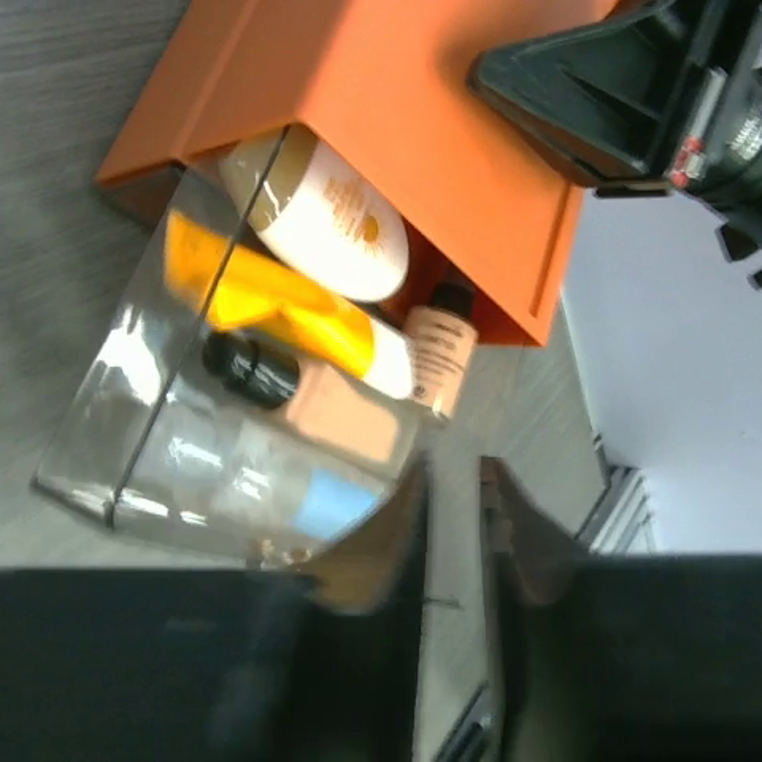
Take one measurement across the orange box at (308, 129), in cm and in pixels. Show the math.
True span ≈ 19.6 cm
Opposite edges: (138, 100), (554, 172)
Span in the image = √((554 − 138)² + (172 − 100)²) = 422 px
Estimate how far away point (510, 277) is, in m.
0.28
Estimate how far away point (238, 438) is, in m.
0.22
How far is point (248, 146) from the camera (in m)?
0.21
